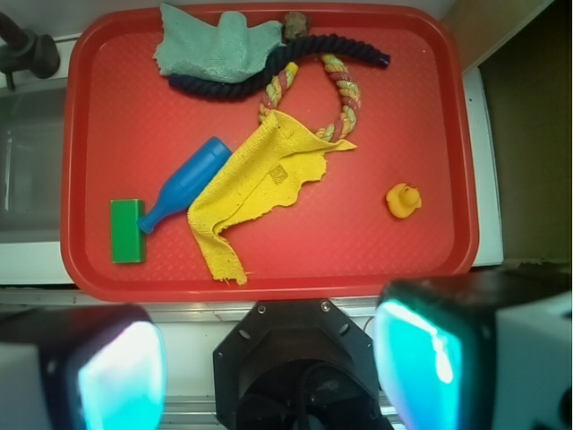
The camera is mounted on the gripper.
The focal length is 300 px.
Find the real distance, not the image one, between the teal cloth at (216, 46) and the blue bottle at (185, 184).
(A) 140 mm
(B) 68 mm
A
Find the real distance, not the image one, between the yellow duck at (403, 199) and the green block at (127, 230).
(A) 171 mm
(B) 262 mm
B
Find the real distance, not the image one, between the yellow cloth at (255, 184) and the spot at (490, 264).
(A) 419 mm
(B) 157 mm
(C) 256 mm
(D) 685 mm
C
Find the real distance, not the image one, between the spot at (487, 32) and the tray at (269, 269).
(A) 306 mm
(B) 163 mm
A
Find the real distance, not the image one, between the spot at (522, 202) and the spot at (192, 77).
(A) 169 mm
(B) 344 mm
B
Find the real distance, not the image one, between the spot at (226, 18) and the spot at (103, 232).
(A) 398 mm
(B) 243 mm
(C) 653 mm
B
